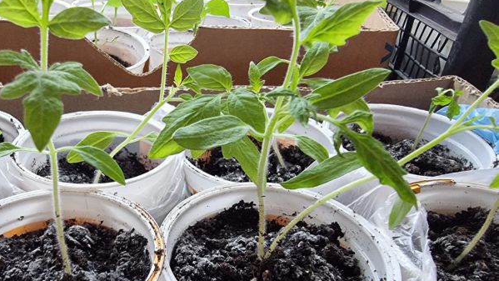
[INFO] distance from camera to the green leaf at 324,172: 20 cm.
